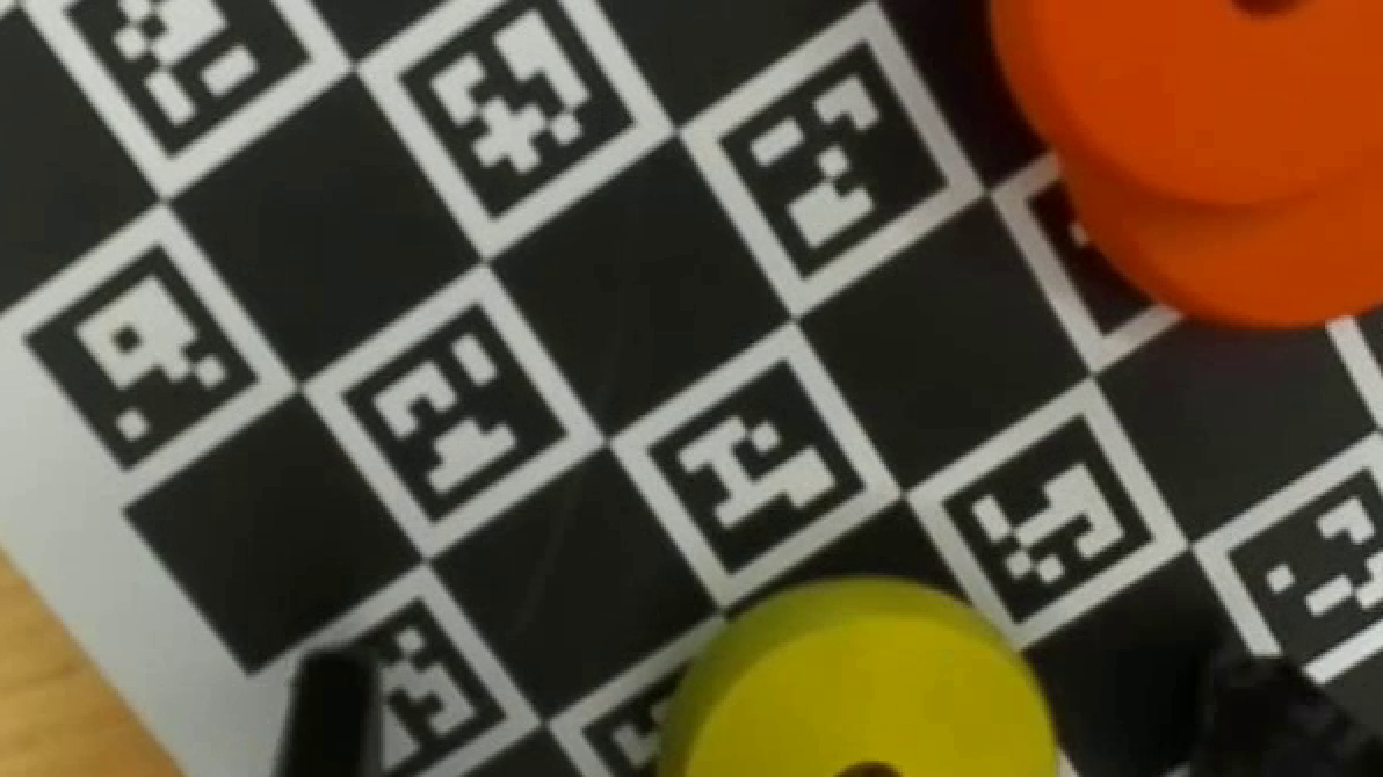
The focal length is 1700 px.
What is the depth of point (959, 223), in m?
0.15
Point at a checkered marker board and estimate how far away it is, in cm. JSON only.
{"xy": [291, 33], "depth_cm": 14.3}
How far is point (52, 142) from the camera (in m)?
0.14
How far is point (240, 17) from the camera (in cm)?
14.3
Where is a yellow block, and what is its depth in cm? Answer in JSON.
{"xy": [857, 764], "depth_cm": 16.0}
